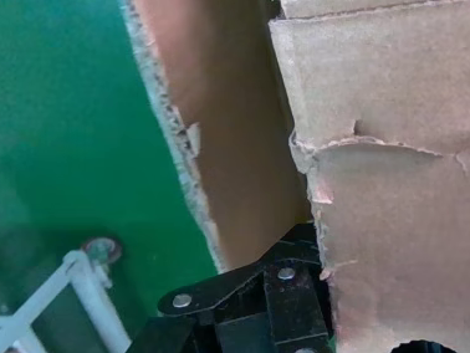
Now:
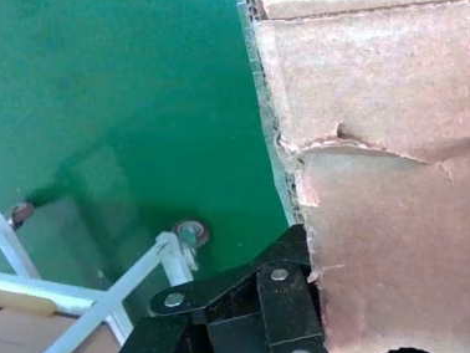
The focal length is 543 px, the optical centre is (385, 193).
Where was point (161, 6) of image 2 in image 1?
[47, 18]
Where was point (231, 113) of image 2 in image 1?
[132, 123]
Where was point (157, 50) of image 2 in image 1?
[47, 63]
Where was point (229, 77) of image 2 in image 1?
[126, 86]
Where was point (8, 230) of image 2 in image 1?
out of view
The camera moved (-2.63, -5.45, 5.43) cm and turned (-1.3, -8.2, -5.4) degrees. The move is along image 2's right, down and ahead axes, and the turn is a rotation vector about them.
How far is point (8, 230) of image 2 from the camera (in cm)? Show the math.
Match in image 1: out of view, so can't triangulate
Depth by eye ≈ 172.6 cm
